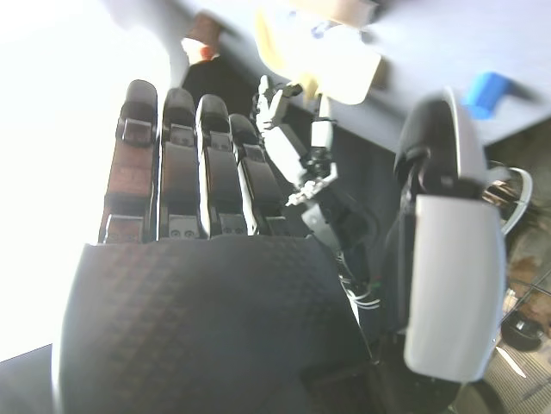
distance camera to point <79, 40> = 15.8 inches
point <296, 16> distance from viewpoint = 13.3 inches
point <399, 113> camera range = 18.7 inches
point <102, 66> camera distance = 17.6 inches
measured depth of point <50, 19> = 14.1 inches
